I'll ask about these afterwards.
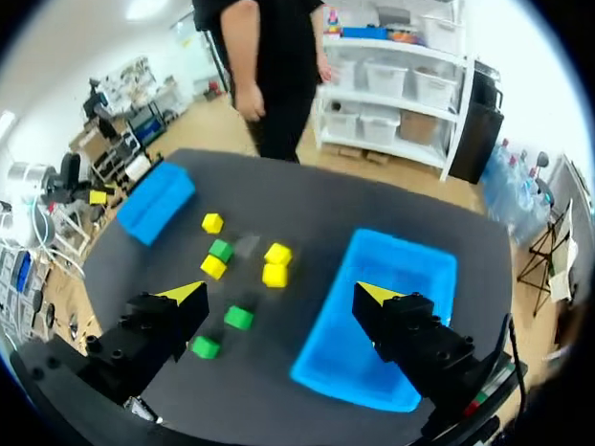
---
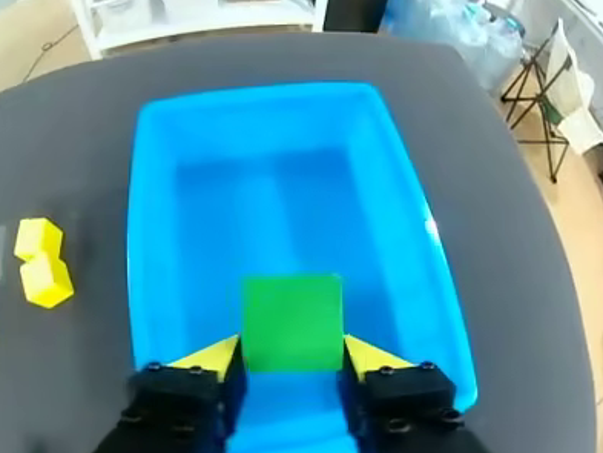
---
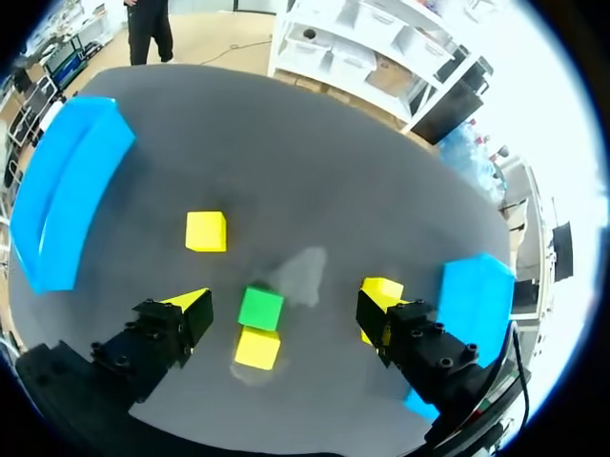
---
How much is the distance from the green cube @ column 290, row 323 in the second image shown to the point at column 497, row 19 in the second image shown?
1677 millimeters
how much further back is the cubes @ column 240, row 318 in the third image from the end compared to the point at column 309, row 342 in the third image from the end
64 millimeters
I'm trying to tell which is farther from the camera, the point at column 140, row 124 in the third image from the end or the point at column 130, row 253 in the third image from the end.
The point at column 140, row 124 in the third image from the end
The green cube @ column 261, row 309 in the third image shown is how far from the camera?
141 millimeters
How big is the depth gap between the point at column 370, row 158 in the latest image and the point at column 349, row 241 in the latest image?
33 millimeters
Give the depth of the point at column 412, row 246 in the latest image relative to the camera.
211 millimeters
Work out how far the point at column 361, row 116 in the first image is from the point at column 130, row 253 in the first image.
1521 millimeters
